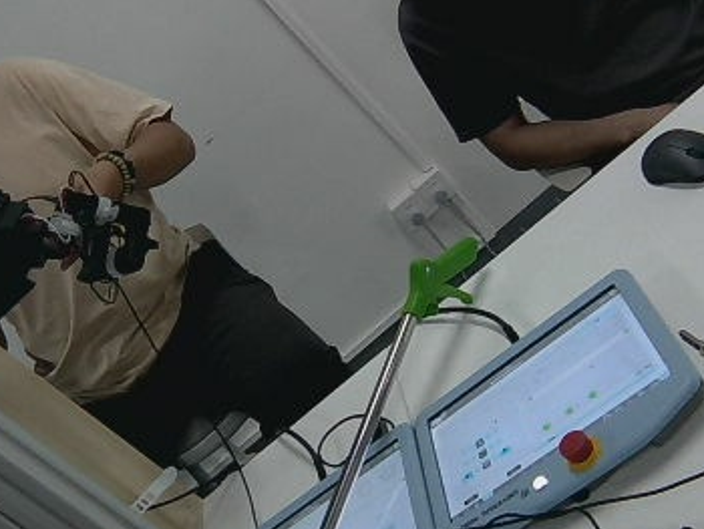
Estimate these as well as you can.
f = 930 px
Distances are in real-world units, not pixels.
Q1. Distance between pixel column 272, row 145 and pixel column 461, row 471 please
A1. 1555mm

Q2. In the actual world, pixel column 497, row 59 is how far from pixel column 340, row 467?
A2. 727mm

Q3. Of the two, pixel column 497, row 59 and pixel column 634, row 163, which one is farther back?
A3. pixel column 497, row 59

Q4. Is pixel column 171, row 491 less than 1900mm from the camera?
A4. yes

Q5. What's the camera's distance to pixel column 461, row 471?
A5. 980mm

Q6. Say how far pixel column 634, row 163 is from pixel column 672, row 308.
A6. 279mm

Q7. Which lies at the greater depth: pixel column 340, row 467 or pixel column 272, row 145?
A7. pixel column 272, row 145

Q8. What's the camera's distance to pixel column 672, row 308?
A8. 967mm

